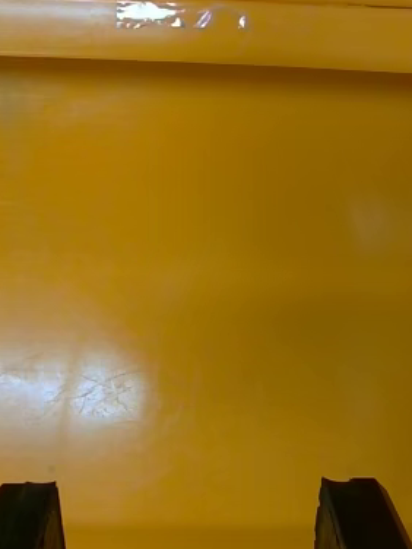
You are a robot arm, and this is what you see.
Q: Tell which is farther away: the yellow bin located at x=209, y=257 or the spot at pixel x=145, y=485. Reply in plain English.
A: Probably the spot at pixel x=145, y=485.
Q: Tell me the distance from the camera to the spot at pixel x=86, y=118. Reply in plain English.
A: Somewhere near 20.4 cm.
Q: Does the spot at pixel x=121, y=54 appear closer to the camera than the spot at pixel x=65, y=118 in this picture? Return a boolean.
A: True
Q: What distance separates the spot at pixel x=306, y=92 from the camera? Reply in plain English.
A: That's 20.3 cm.
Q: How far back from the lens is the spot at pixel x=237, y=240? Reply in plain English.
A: I'd say 22.8 cm.
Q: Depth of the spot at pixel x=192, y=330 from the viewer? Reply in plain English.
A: 24.5 cm.
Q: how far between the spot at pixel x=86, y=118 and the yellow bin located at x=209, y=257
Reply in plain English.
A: roughly 7.2 cm
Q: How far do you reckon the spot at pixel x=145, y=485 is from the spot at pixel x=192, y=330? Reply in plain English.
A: roughly 8.9 cm
